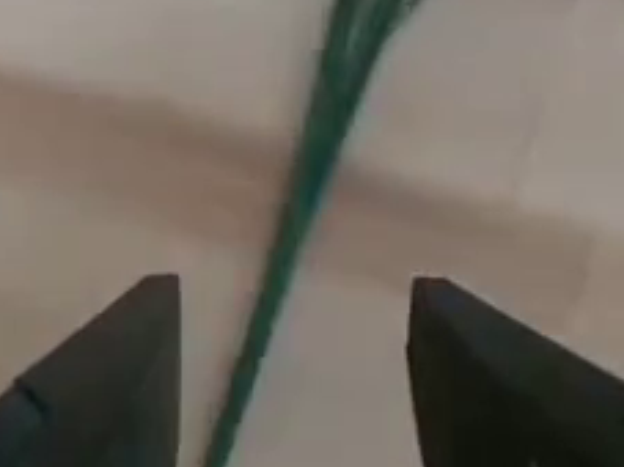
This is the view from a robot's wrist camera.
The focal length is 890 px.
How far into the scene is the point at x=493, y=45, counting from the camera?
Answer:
195 mm
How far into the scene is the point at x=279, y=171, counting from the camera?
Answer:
191 mm
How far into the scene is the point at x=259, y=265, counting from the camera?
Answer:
194 mm
